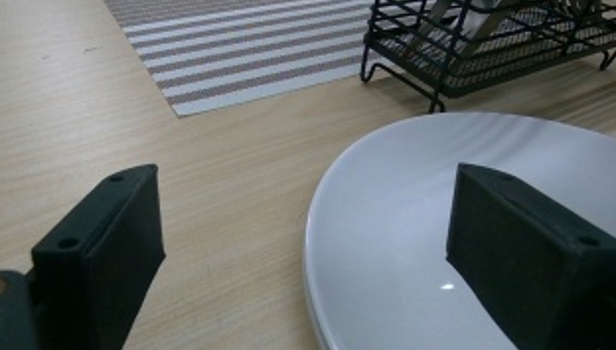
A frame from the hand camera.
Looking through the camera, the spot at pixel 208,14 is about 37.7 centimeters away.
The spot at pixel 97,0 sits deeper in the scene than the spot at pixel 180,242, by 20.4 centimeters.
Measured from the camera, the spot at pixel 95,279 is 6.6 centimeters away.
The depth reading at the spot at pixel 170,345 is 14.9 centimeters.
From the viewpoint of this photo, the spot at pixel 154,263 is 9.6 centimeters away.
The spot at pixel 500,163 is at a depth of 22.7 centimeters.
